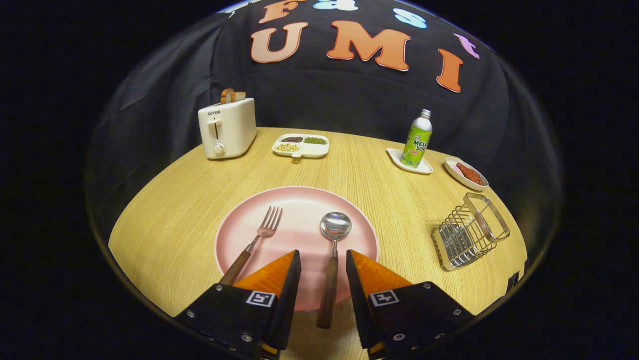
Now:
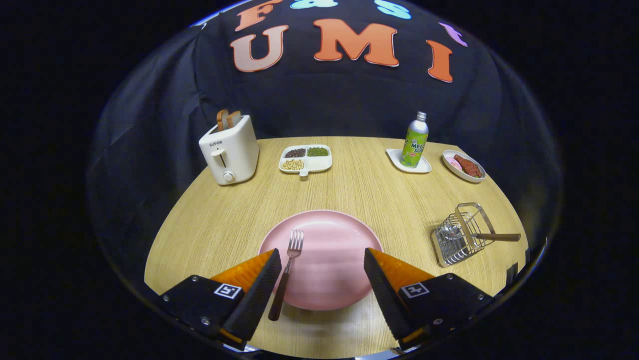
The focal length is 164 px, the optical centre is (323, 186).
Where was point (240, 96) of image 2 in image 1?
[249, 85]
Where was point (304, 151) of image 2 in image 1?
[302, 139]
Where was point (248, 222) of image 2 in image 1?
[224, 195]
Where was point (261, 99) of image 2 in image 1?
[269, 90]
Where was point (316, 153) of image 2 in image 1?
[313, 141]
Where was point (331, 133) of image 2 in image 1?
[332, 129]
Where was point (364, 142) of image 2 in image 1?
[365, 140]
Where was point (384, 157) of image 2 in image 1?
[384, 155]
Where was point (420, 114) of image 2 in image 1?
[424, 111]
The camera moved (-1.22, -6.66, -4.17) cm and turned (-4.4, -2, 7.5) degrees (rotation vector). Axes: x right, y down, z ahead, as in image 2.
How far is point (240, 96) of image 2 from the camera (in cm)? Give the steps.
In image 1: (249, 85)
Lens distortion: too large to triangulate
Depth by eye ≈ 59.1 cm
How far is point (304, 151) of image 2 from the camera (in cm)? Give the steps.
In image 1: (302, 139)
Lens distortion: too large to triangulate
Depth by eye ≈ 52.6 cm
